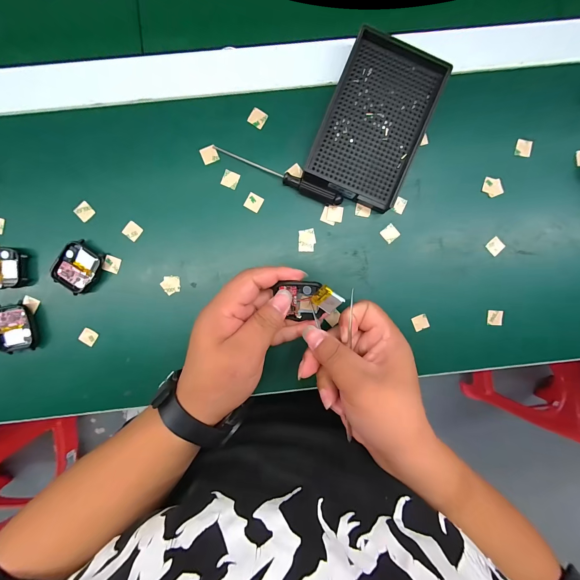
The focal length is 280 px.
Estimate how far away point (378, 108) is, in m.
0.25
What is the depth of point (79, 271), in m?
0.26
